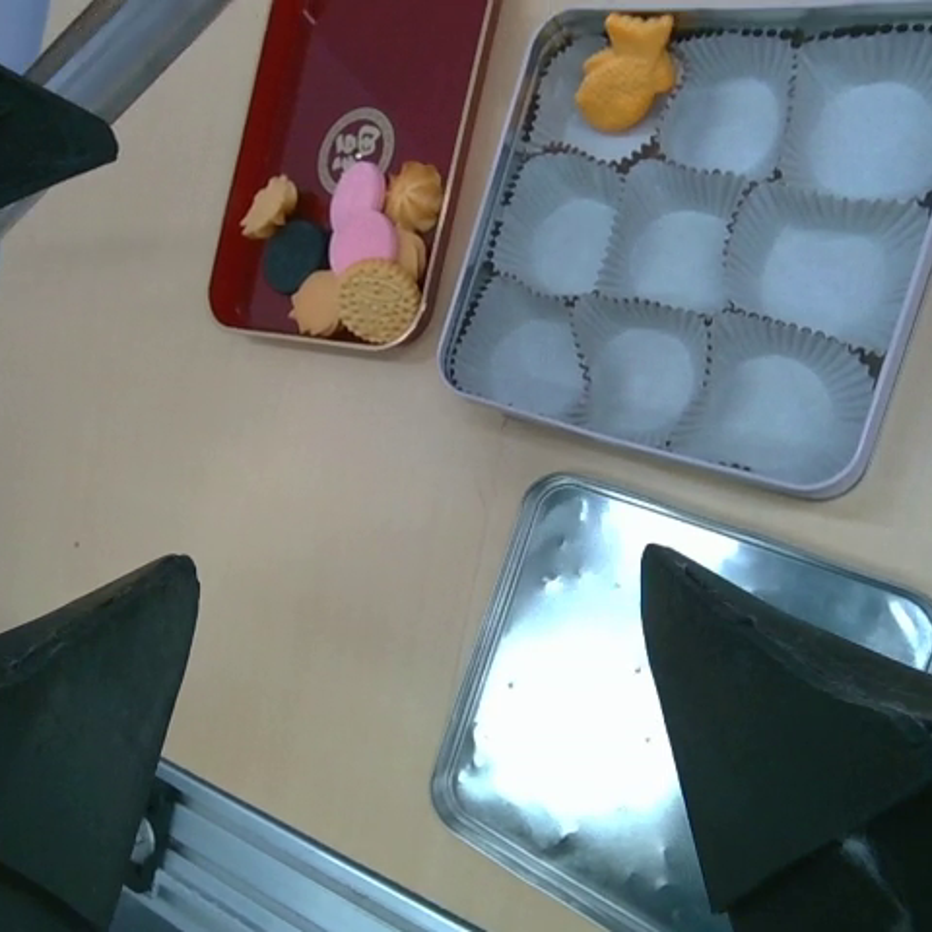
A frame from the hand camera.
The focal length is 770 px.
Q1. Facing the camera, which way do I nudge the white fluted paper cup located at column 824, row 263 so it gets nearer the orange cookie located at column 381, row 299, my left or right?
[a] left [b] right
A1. b

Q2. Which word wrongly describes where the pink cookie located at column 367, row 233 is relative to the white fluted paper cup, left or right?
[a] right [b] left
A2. a

